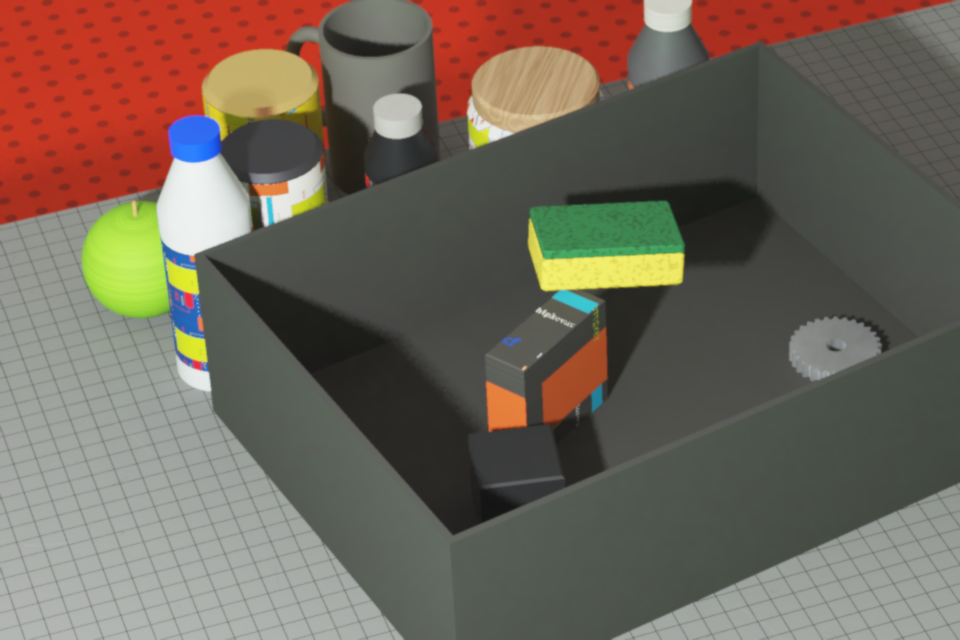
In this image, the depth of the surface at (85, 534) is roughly 1.88 m.
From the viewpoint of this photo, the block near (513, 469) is 1.83 m away.
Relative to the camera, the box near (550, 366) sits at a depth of 1.87 m.
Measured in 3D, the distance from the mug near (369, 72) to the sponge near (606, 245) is 0.24 m.
